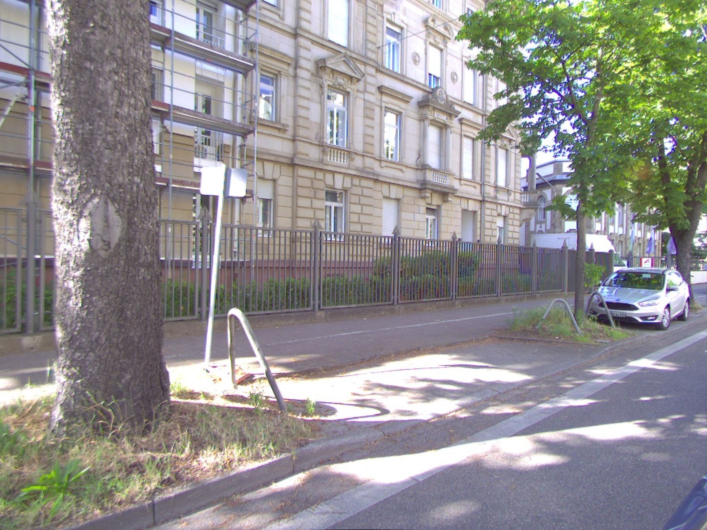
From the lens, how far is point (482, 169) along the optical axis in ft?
79.6

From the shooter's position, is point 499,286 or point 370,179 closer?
point 499,286

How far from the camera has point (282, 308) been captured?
9254mm

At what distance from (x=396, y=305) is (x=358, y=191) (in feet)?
25.7

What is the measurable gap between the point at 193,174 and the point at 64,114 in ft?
40.4

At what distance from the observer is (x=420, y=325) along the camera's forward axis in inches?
370

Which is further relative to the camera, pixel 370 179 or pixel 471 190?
pixel 471 190

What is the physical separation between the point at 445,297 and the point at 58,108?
36.4ft

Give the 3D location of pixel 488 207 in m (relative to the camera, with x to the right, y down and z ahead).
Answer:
(7.53, -3.12, 24.35)

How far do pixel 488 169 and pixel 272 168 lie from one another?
537 inches

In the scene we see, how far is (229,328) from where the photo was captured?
27.3ft

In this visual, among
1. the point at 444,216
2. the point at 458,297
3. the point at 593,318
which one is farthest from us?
the point at 444,216

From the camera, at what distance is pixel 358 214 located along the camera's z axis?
18.0 meters

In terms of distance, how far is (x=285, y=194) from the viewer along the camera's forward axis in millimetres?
16019

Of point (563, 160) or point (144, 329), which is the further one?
point (563, 160)

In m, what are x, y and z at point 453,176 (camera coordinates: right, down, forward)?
(5.04, -4.28, 21.92)

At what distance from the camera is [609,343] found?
8.03 m

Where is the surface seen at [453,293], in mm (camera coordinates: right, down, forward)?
(3003, 835, 13105)

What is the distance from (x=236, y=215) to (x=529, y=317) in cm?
979

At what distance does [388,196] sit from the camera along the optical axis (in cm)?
1973

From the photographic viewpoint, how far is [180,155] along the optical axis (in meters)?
13.6

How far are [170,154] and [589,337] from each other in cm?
1120

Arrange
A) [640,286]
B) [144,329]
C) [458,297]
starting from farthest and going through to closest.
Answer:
[458,297]
[640,286]
[144,329]
